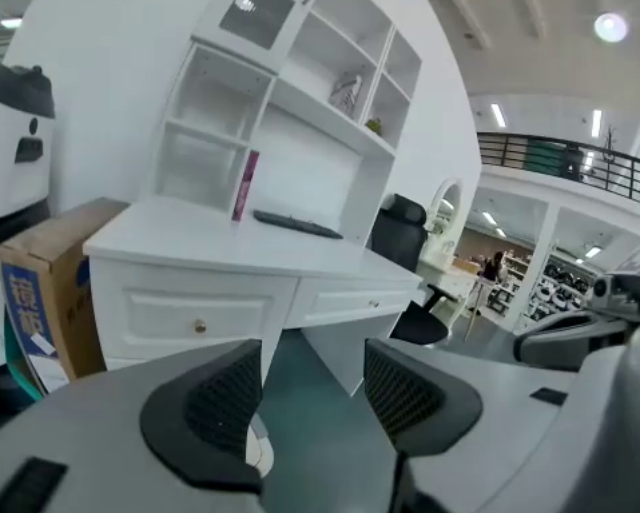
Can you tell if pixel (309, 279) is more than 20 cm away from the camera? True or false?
True

